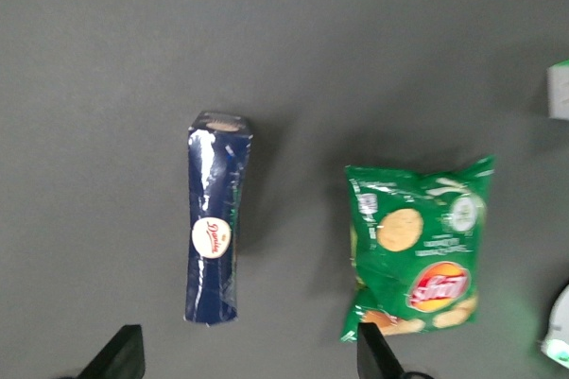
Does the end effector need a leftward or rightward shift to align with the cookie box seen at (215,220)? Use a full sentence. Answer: The lateral correction needed for the cookie box seen at (215,220) is to the left.
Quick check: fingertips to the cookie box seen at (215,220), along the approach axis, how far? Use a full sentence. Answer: Ignoring sideways offset, the cookie box seen at (215,220) is ahead of the fingertips along the tool axis by 3.9 inches.
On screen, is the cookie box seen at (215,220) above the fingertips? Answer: Yes.
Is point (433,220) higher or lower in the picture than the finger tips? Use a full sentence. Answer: Point (433,220) is higher in the picture.
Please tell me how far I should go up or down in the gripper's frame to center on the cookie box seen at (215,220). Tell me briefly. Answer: Move the gripper 1.0 inches up.
